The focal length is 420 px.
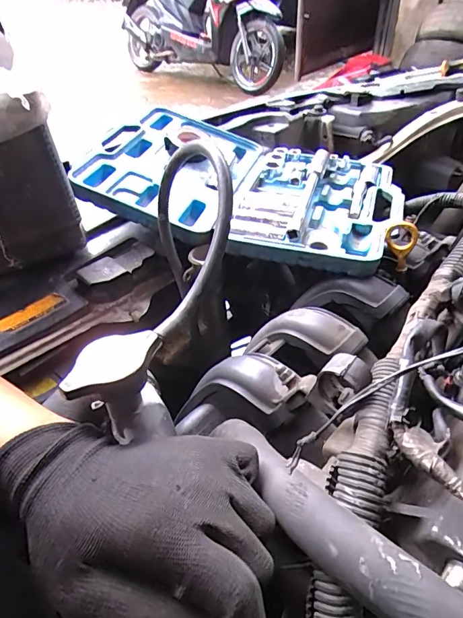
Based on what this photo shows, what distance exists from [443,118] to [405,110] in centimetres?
6.1

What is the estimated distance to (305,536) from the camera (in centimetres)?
21.6

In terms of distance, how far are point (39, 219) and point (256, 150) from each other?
0.332m

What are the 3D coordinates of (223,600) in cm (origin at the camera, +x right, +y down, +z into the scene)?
(-0.3, 12.0, 17.5)

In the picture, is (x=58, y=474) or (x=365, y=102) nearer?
(x=58, y=474)

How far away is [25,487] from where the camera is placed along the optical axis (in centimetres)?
21.6

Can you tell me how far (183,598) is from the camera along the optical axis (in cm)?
18.2

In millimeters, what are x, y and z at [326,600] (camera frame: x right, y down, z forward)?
(49, 152, 221)

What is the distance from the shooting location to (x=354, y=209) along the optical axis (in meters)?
0.500

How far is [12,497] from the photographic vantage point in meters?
0.217

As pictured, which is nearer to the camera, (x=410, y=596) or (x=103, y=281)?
(x=410, y=596)

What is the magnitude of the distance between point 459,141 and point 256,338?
0.472 meters

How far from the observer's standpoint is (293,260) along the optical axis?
452mm

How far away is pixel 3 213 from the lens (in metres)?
0.412

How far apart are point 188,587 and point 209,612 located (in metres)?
0.013

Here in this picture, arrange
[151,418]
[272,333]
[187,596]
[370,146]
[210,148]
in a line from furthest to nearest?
[370,146] > [272,333] > [210,148] > [151,418] > [187,596]

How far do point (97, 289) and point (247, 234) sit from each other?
17.4 cm

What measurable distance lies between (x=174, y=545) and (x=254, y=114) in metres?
0.671

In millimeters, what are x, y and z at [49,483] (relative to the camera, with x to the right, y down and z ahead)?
(-92, 88, 214)

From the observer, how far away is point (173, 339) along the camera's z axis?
0.508m

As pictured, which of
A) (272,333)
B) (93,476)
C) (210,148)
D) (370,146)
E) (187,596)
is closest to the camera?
(187,596)

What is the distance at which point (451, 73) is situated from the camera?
66.9 cm

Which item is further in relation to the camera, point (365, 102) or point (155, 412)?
point (365, 102)
